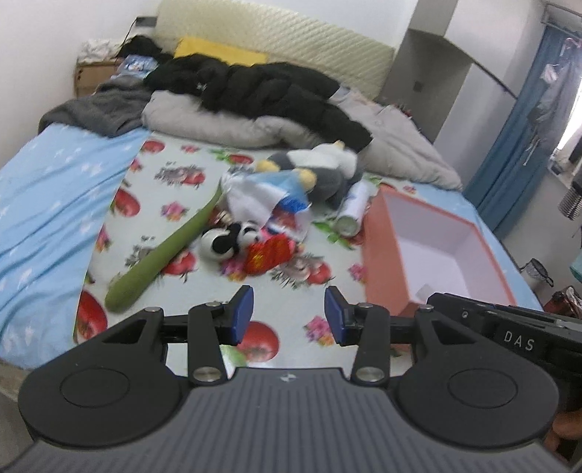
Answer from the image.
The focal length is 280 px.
Prompt: What distance is there between the red pouch seen at <269, 252> and the point at <279, 320>? (in cm)
Response: Close to 12.2 cm.

Prompt: Estimate the distance between the camera and the point at <290, 76>. (in cm)
Response: Close to 90.5 cm.

Prompt: Measure the straight-line distance from the long green plush seen at <165, 250> to the point at <333, 351>. (in cm)
Response: Roughly 30.8 cm in a straight line.

Prompt: camera to the point at <237, 41> distance pls
(in cm)
Response: It's about 156.8 cm away.

Prompt: Is distance camera to the grey-and-white plush penguin seen at <320, 169> smaller than 20 cm? Yes or no?
Response: No

Prompt: How far from the camera would you say the white cloth seen at <250, 195> is? (in cm)
Response: Approximately 51.4 cm.

Prompt: How far from the grey-and-white plush penguin seen at <320, 169> is the small panda seen at <231, 241>? (in cm)
Response: Approximately 27.2 cm.

